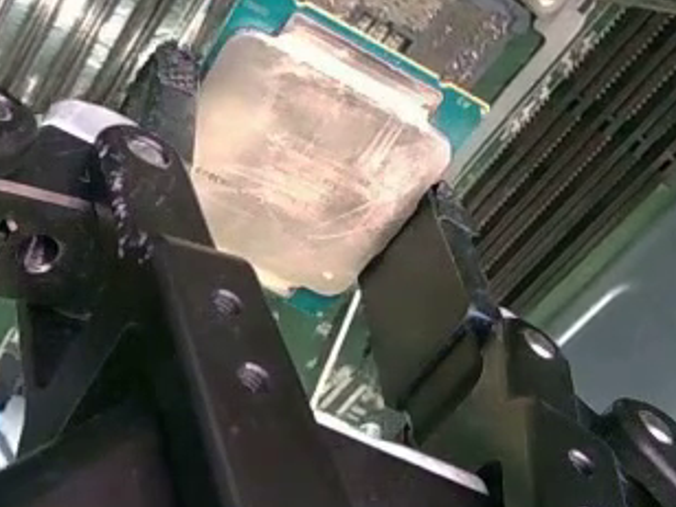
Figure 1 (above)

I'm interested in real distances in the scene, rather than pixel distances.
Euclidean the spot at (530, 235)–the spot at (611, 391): 43 millimeters
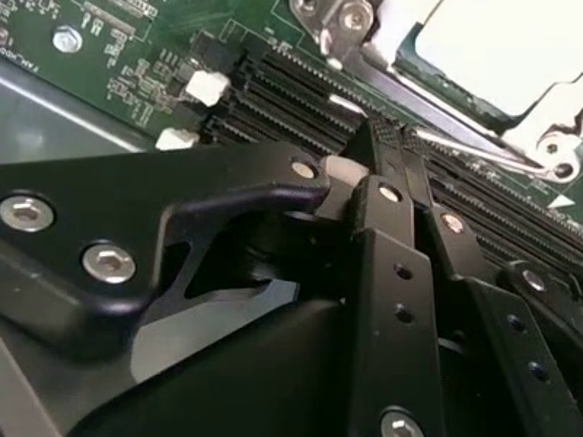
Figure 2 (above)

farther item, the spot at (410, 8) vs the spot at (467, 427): the spot at (410, 8)
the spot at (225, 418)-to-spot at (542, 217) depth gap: 119 millimeters
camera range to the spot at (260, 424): 66 millimeters
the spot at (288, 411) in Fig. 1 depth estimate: 78 millimeters
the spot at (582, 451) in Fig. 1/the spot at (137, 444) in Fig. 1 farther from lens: the spot at (582, 451) in Fig. 1
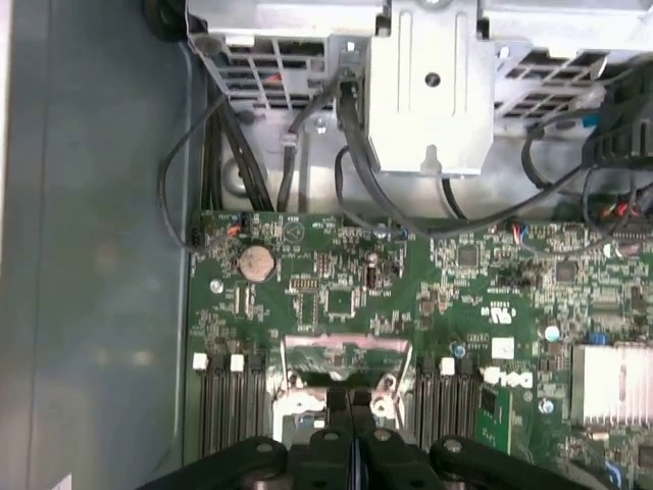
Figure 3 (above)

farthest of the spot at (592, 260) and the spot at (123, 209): the spot at (592, 260)
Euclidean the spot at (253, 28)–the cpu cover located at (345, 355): 172 millimeters
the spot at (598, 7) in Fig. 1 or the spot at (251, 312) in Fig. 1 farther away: the spot at (598, 7) in Fig. 1
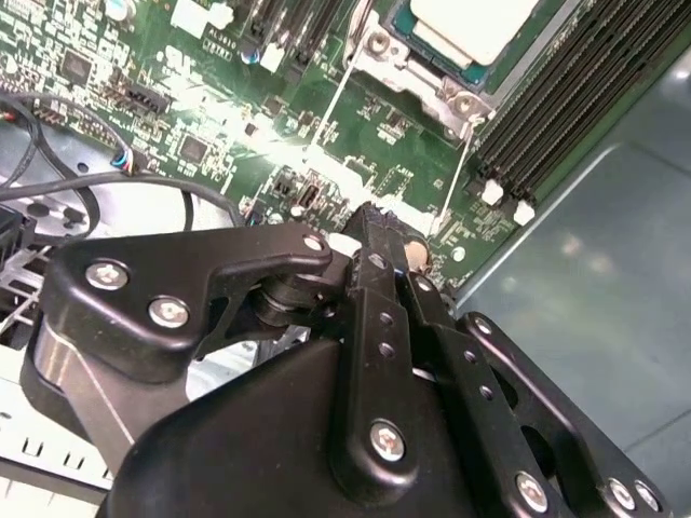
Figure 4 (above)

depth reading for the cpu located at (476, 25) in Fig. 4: 170 millimeters
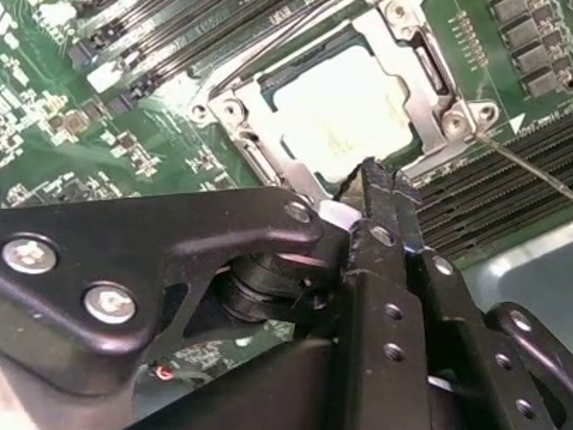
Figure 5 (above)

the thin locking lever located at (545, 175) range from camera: 214 millimeters
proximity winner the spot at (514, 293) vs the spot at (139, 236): the spot at (139, 236)
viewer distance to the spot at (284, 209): 111 millimeters
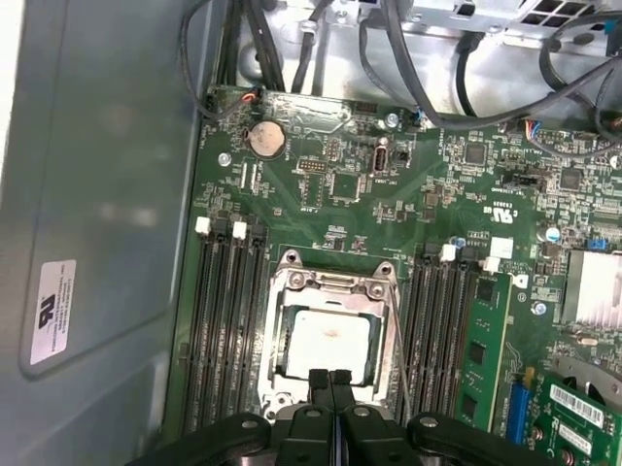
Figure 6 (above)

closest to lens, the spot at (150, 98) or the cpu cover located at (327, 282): the spot at (150, 98)
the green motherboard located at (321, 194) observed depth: 226 millimeters
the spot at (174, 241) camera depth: 215 millimeters
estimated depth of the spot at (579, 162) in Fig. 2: 171 millimeters
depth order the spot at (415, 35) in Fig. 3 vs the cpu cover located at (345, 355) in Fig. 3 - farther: the cpu cover located at (345, 355) in Fig. 3
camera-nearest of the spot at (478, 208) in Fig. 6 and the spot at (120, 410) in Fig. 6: the spot at (120, 410) in Fig. 6
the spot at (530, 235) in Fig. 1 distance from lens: 232 millimeters
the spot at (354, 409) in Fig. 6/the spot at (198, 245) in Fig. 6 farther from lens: the spot at (198, 245) in Fig. 6
